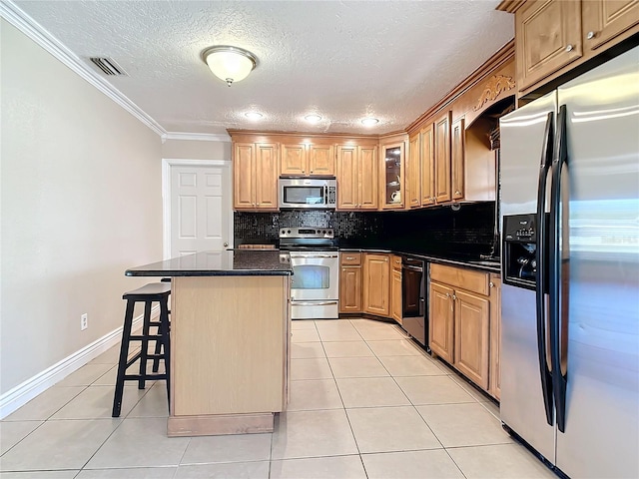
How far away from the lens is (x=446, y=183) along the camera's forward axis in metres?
3.23

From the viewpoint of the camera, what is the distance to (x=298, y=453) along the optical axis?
1667 mm

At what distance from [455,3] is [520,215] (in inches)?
48.5

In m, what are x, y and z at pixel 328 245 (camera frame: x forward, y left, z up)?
(4.70, -0.13, -0.09)

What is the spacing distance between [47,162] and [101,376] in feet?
5.10

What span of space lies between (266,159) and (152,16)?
2.39m

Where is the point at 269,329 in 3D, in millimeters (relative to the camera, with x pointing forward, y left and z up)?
(1819, 264, -473)

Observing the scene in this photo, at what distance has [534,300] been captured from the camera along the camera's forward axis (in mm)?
1579

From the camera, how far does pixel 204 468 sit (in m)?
1.55

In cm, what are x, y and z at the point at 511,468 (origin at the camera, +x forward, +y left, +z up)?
(157, -87, -104)

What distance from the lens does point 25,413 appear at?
2.02 meters

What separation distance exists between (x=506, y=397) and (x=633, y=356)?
777 mm

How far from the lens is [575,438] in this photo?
1363mm

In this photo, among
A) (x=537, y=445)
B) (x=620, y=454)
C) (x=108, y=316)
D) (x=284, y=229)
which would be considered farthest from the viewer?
(x=284, y=229)

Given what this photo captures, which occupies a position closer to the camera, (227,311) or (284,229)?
(227,311)

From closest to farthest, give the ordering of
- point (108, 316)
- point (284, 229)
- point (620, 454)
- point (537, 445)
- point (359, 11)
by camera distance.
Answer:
point (620, 454)
point (537, 445)
point (359, 11)
point (108, 316)
point (284, 229)

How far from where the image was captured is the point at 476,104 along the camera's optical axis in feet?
8.98

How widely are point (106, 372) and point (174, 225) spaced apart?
2.32 m

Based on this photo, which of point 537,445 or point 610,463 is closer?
point 610,463

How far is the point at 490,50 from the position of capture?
2.40 meters

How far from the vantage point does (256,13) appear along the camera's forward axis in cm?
202

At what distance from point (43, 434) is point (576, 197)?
2.75 meters
